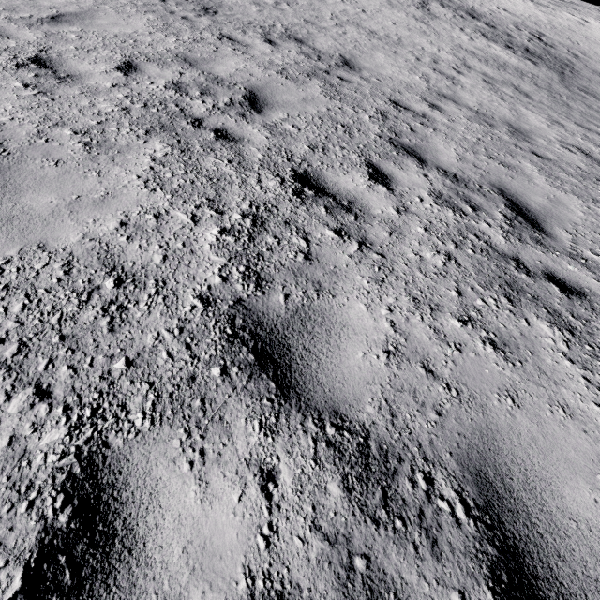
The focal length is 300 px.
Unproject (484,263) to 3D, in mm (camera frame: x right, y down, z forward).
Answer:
(1836, -360, 2990)

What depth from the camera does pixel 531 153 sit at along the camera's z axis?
5648 mm

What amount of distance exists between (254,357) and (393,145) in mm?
4178

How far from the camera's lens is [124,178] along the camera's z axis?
2.74m

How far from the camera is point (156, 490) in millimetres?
1323

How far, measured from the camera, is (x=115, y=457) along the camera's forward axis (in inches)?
54.1

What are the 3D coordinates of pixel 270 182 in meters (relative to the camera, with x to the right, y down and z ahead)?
(-0.32, -1.26, 3.21)

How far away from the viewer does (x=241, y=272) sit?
2.27m

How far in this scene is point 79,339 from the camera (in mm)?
1693

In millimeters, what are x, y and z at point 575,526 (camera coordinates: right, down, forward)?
(1424, 1172, 1553)

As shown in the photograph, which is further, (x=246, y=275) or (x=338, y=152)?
(x=338, y=152)

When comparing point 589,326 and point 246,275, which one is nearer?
point 246,275

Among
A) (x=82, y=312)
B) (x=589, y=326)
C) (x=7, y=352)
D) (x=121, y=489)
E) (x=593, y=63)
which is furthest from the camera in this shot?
(x=593, y=63)

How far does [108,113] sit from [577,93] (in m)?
14.6

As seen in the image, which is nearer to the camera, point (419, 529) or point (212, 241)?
point (419, 529)

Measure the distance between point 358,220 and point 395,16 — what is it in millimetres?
14035

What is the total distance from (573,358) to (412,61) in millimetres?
9706

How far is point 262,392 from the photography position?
1703 millimetres

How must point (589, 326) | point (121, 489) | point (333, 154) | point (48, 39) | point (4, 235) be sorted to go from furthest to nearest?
1. point (48, 39)
2. point (333, 154)
3. point (589, 326)
4. point (4, 235)
5. point (121, 489)

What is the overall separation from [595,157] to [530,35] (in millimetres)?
14592

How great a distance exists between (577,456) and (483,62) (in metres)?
13.4

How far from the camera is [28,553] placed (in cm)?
113

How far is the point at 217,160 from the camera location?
3.28 m
